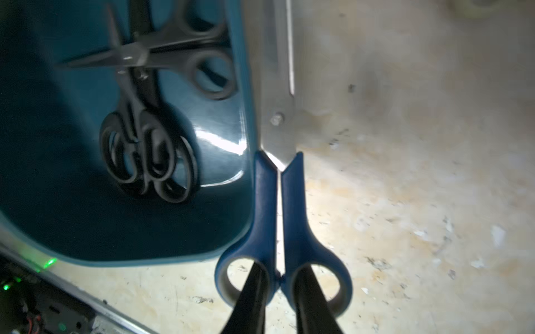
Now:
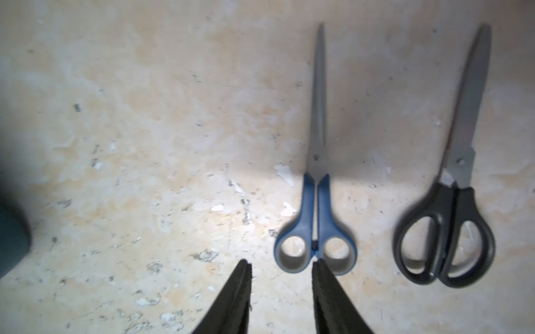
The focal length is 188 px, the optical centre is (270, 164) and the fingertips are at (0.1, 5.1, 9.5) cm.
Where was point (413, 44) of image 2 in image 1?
out of view
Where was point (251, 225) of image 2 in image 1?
[438, 259]
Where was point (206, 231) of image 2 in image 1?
[396, 246]
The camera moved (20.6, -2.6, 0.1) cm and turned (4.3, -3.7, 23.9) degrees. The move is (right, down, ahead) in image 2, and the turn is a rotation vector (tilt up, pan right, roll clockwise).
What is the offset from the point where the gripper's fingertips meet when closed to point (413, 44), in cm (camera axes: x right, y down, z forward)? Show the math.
Same point in image 1: out of view, so can't triangulate
Depth ≈ 12.3 cm
Right of the camera ≈ 9.4 cm
Down from the camera ≈ -7.4 cm
From the fingertips = (right, down, depth) − fingertips = (9.4, -7.4, 12.3) − (0.1, 5.1, 9.5) = (9.3, -12.5, 2.8) cm
Between the fingers? no
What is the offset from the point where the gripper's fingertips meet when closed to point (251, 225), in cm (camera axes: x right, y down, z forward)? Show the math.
Same point in image 1: (438, 259)
Lens distortion: small
Corrected for the turn = (438, 259) rotated by (-4.3, 3.7, -23.9) degrees = (497, 196)
Shift in x = 497 − 251 = 246 px
Pixels from centre = 497 − 270 = 227 px
Depth = (focal length × move right − pixels from centre × move ahead) / shift = (188 × 20.6 − 227 × 0.1) / 246 = (3872.8 − 22.7) / 246 = 3850.1 / 246 = 15.7 cm
Right of the camera ≈ -1.5 cm
Down from the camera ≈ 4.7 cm
From the fingertips = (right, down, depth) − fingertips = (-1.5, 4.7, 15.7) − (0.1, 5.1, 9.5) = (-1.6, -0.4, 6.2) cm
Between the fingers? no
